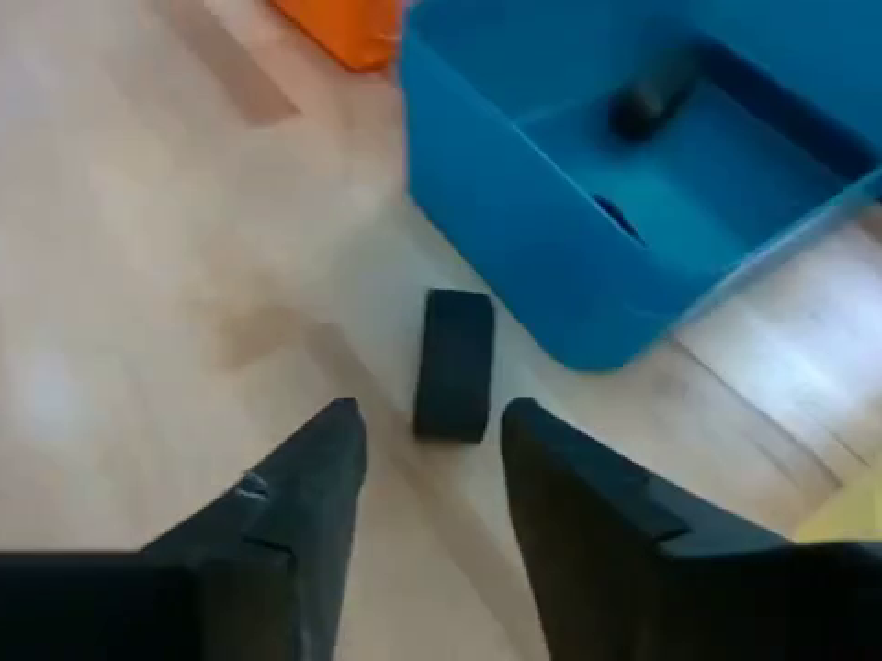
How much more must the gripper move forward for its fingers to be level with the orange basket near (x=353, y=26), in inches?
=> Approx. 7.0 inches.
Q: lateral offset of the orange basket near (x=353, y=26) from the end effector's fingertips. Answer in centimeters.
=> Just about 2.4 centimeters to the left.
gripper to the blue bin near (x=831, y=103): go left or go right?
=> It's right for the blue bin near (x=831, y=103).
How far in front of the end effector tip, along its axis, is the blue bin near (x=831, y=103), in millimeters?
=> Around 167 millimeters forward.
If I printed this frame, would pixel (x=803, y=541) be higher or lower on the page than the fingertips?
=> In the frame, pixel (x=803, y=541) appears lower than the fingertips.
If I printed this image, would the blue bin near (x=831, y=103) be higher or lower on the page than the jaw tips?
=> In the image, the blue bin near (x=831, y=103) appears higher than the jaw tips.
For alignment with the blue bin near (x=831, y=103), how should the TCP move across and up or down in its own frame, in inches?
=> It's 6.9 inches to the right and 2.2 inches up in the gripper's frame.
